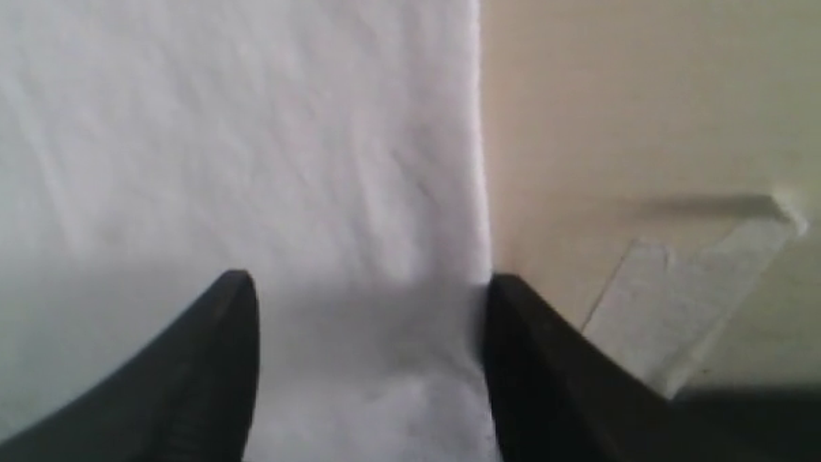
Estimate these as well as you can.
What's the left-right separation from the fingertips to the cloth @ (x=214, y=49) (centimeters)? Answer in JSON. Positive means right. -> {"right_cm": -2.6}
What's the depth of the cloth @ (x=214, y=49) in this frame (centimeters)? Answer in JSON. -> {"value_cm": 10.5}
